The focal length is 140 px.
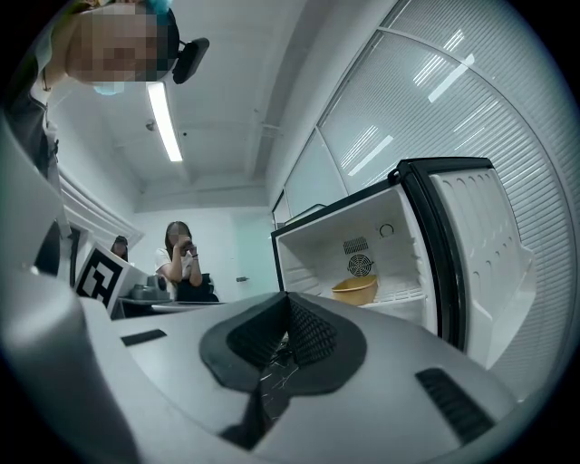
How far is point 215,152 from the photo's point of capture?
233.6 cm

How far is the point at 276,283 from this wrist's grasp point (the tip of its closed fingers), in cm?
256.7

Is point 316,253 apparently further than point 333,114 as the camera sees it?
No

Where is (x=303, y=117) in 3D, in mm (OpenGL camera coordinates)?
(143, 1367, -1423)

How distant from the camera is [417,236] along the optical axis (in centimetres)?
20.5

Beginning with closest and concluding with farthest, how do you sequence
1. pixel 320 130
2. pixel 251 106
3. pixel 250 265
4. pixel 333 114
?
pixel 333 114, pixel 320 130, pixel 251 106, pixel 250 265

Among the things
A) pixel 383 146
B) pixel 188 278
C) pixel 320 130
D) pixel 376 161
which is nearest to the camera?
pixel 383 146

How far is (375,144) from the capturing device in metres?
0.71

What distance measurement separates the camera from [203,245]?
89.10 inches

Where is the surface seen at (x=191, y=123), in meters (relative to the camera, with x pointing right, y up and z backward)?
(-1.654, 1.716, -1.623)

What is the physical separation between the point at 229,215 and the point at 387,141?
2.77 m

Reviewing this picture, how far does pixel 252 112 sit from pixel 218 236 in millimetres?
2275

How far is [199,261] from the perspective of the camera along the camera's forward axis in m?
2.12

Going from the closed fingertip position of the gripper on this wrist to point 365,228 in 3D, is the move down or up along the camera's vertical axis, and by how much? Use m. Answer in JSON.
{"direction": "up", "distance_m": 0.047}

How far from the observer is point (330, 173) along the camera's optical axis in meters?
1.17

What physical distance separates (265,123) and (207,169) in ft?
5.47

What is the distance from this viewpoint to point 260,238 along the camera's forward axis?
2708mm

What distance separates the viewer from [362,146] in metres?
0.81

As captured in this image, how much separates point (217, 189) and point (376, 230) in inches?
125.31

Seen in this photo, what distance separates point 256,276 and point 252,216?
1.26 meters

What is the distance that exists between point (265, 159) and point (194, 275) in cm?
273.2

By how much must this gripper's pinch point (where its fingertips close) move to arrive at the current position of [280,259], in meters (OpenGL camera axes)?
(-0.029, -0.051, -0.323)

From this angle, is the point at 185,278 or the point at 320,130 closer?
the point at 185,278

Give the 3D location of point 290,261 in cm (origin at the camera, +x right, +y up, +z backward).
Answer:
(-0.4, -11.6, -45.2)

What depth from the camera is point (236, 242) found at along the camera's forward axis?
2.52 meters

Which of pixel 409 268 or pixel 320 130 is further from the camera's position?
pixel 320 130

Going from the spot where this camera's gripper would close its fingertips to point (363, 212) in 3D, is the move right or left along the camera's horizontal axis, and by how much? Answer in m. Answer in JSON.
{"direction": "right", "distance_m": 0.199}
